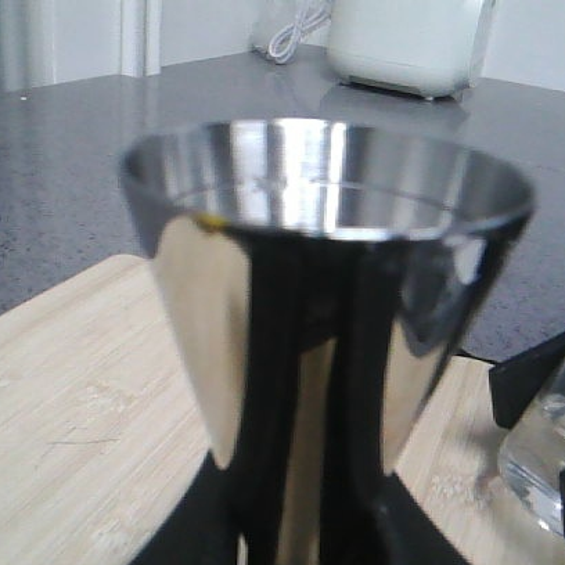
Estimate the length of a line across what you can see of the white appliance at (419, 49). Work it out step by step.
Actual span ≈ 20.8 cm
Edge pixels: (328, 49), (483, 49)
Span in the image = 483 - 328 = 155 px
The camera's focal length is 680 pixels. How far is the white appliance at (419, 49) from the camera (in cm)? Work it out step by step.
Depth = focal length * actual span / span in the image = 680 * 20.8 / 155 = 91.3 cm
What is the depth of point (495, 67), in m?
1.15
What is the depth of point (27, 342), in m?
0.26
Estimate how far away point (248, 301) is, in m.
0.06
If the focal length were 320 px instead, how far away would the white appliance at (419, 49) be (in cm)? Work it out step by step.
Depth = focal length * actual span / span in the image = 320 * 20.8 / 155 = 42.9 cm
